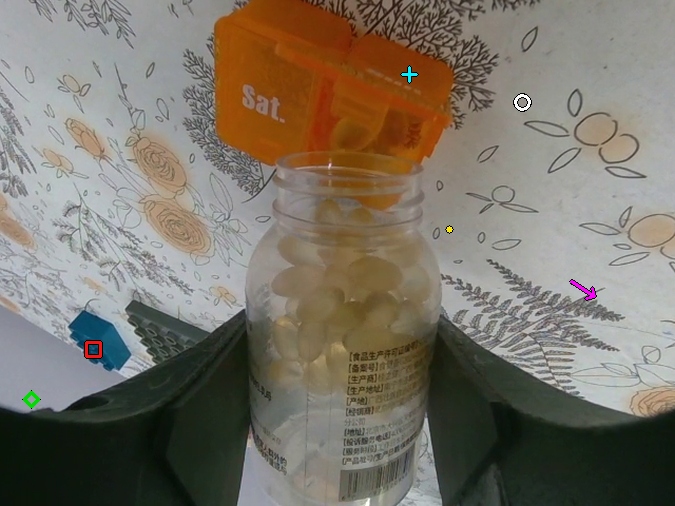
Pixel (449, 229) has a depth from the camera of 0.155 m.
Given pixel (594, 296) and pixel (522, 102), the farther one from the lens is pixel (594, 296).
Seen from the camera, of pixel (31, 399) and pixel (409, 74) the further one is pixel (31, 399).
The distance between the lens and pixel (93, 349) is 0.404 m.
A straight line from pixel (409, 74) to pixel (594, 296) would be 0.100 m long.
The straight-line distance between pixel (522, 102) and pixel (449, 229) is 0.052 m.
